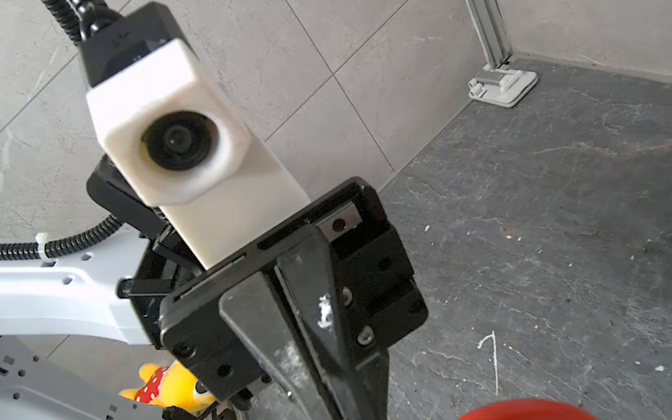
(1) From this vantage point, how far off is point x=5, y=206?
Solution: Roughly 62.6 centimeters.
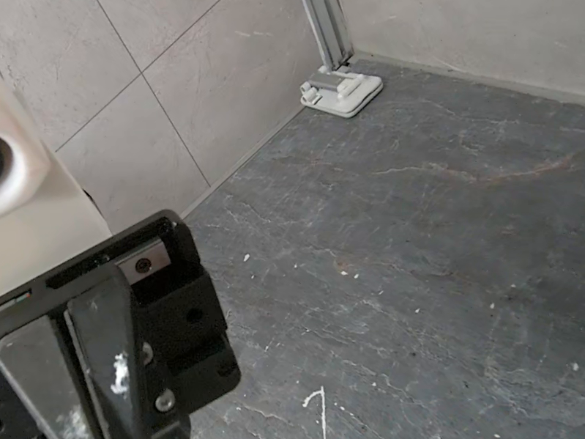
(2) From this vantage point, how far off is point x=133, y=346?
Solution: Roughly 13.4 centimeters.
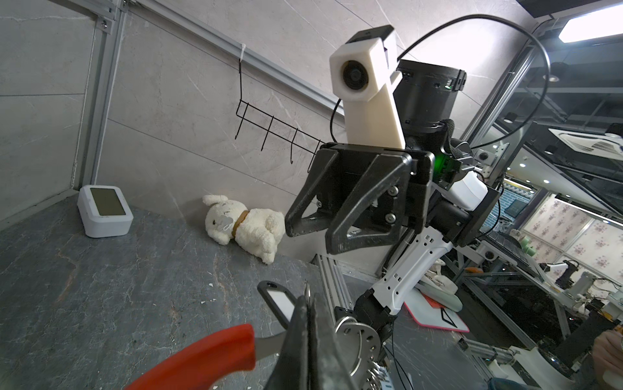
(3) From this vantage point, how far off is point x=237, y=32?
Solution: Roughly 54.9 centimeters.
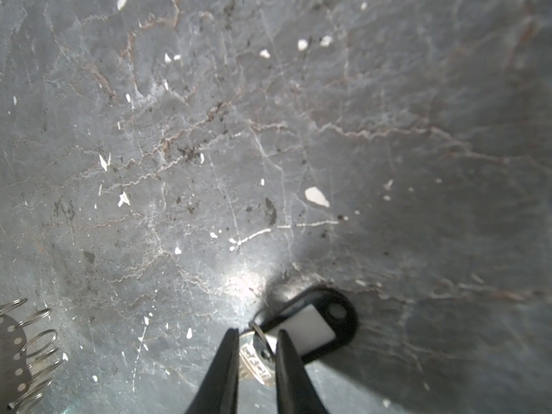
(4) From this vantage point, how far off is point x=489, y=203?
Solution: Roughly 6.5 centimeters.
